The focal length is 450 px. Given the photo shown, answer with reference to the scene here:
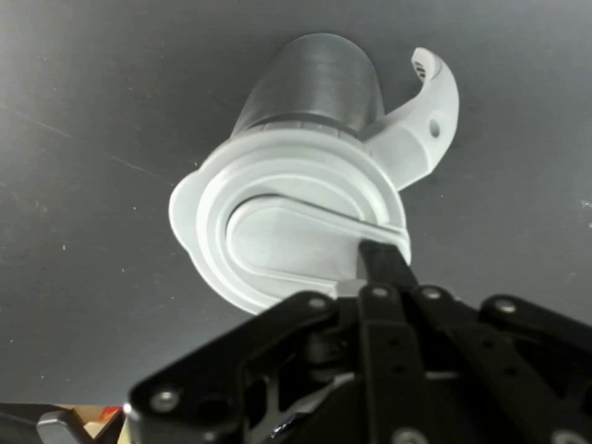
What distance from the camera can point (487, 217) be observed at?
0.425m

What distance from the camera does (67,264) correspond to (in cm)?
50.3

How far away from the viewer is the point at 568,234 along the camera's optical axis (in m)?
0.425

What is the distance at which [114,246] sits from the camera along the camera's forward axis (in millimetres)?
485

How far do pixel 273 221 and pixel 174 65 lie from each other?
0.880 feet

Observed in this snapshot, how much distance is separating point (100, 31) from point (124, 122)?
0.251ft

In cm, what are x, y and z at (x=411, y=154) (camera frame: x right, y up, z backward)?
(4.4, 2.6, -17.4)

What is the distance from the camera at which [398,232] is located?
0.555 ft

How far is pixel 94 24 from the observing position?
0.372m

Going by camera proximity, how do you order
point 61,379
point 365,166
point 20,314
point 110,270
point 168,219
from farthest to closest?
point 61,379, point 20,314, point 110,270, point 168,219, point 365,166

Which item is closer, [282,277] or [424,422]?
[424,422]

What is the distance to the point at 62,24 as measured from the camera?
37.3cm

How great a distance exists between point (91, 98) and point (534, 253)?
0.438 metres

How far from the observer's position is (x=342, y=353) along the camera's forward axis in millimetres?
124

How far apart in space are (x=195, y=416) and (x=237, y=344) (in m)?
0.020

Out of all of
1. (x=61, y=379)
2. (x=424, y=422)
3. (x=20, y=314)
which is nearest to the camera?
(x=424, y=422)

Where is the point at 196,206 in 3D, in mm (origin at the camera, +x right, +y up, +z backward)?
(-38, 6, -173)

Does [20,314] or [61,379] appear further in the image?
[61,379]

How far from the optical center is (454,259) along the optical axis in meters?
0.452

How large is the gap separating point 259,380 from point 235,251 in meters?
0.081

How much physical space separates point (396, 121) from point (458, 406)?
116mm

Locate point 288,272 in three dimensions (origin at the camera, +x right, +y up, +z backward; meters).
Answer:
(-0.003, -0.020, -0.177)

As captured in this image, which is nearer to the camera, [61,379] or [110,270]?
[110,270]
